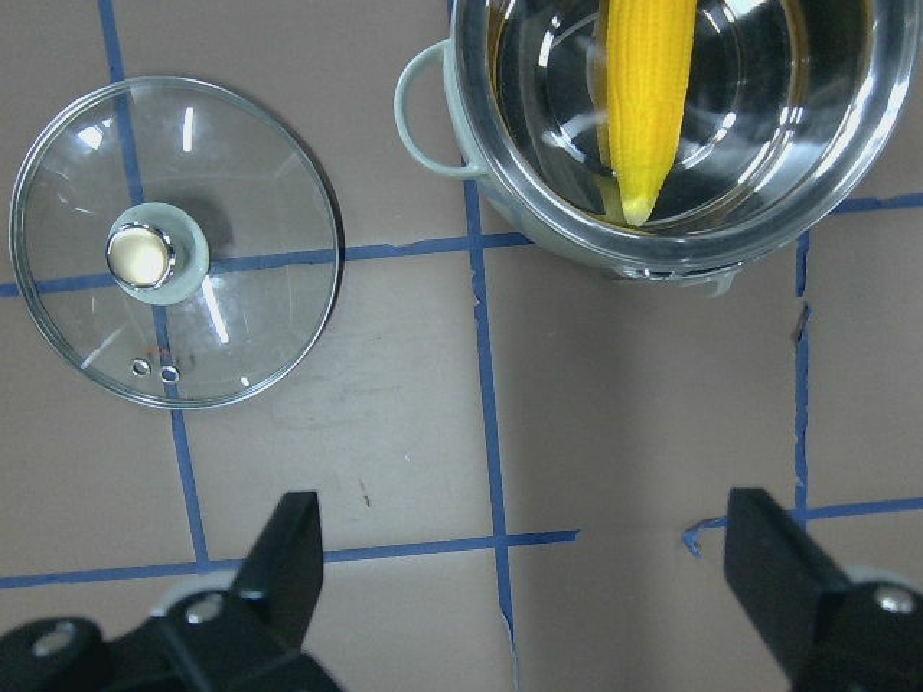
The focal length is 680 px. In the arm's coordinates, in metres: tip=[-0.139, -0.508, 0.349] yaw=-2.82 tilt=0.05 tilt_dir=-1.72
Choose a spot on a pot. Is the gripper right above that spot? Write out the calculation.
Pot: at (799, 82)
Where the gripper would land: (489, 323)
Offset right in the picture ≈ 0.177 m
Offset up in the picture ≈ 0.148 m
Picture right, in the arm's axes = (cos(yaw), sin(yaw)) = (cos(-2.82), sin(-2.82)) = (-0.949, -0.316)
Picture up, in the arm's axes = (-sin(yaw), cos(yaw)) = (0.316, -0.949)
Move = offset right × picture right + offset up × picture up = 0.177 × (-0.949, -0.316) + 0.148 × (0.316, -0.949) = (-0.121, -0.196) m
Goal = tip + move = (-0.139, -0.508) + (-0.121, -0.196) = (-0.260, -0.704) m
Length of the move = √((-0.121)² + (-0.196)²) = 0.230 m
Lined up (within 0.02 m)? 0.230 ≥ 0.02, so no
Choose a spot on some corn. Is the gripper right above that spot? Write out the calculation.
Corn: at (649, 32)
Where the gripper would land: (489, 323)
Offset right in the picture ≈ 0.088 m
Offset up in the picture ≈ 0.173 m
Picture right, in the arm's axes = (cos(yaw), sin(yaw)) = (cos(-2.82), sin(-2.82)) = (-0.949, -0.316)
Picture up, in the arm's axes = (-sin(yaw), cos(yaw)) = (0.316, -0.949)
Move = offset right × picture right + offset up × picture up = 0.088 × (-0.949, -0.316) + 0.173 × (0.316, -0.949) = (-0.029, -0.192) m
Goal = tip + move = (-0.139, -0.508) + (-0.029, -0.192) = (-0.168, -0.700) m
Length of the move = √((-0.029)² + (-0.192)²) = 0.194 m
Lined up (within 0.02 m)? 0.194 ≥ 0.02, so no
